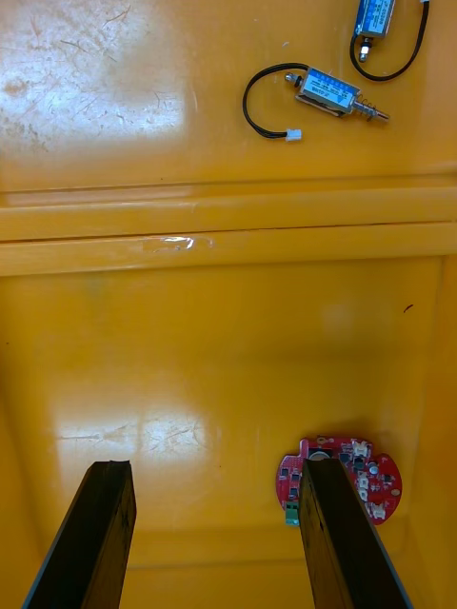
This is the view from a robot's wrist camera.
[request] I want the one farther from the camera, the point at [65, 161] or the point at [286, 571].
[reply] The point at [286, 571]
[request] Work out how far the point at [36, 363] is from the camera's viewpoint.
[reply] 25.5 cm
[request] which one closer to camera, the point at [109, 163] or the point at [287, 495]?
[reply] The point at [109, 163]
